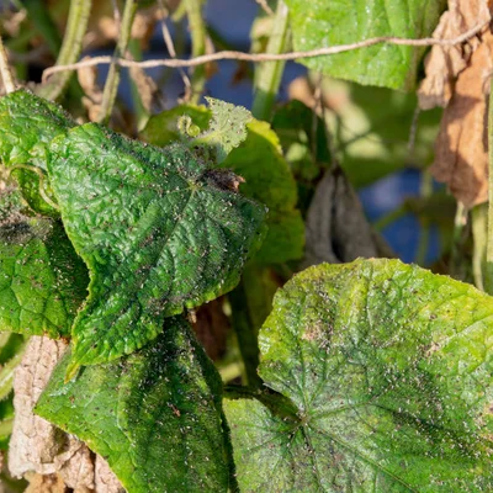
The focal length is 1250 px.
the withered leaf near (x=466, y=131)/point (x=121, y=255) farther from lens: the withered leaf near (x=466, y=131)
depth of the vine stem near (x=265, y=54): 536 mm
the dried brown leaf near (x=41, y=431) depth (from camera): 470 mm
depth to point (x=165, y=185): 447 mm
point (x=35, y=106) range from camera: 472 mm
